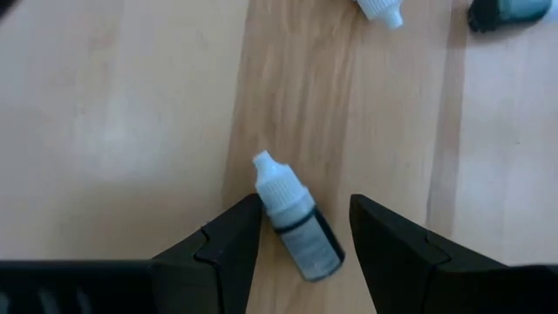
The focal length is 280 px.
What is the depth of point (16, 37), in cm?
7.7
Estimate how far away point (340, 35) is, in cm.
9.5
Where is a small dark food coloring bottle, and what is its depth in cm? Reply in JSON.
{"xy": [491, 13], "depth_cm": 10.2}
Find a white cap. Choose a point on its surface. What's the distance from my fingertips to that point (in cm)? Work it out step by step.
Where the fingertips would meet: pixel (307, 209), depth ≈ 11.0 cm
White cap: pixel (282, 191), depth ≈ 8.3 cm
Ahead = object depth - fingertip depth = 8.3 - 11.0 = -2.7 cm
Right of the fingertips ≈ -1.0 cm
Down from the fingertips ≈ -1.0 cm
Straight-line distance = sqrt(ahead^2 + right^2 + down^2) = sqrt((-2.7)^2 + (-1.0)^2 + (-1.0)^2) = 3.0 cm
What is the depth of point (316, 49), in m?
0.09
